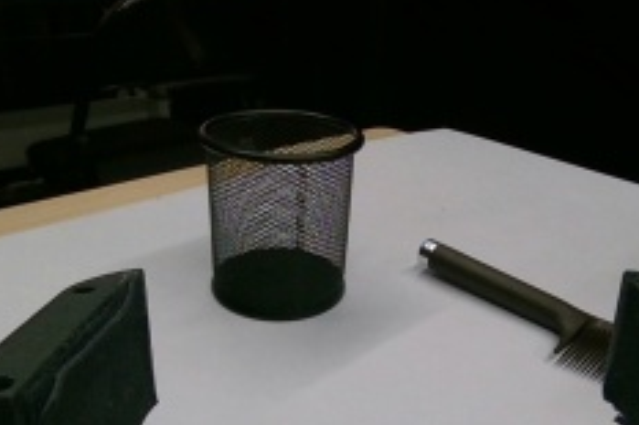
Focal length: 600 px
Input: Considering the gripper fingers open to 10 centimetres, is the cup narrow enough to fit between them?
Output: Yes
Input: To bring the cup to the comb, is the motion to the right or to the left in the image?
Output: Right
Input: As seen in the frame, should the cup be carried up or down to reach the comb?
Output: Down
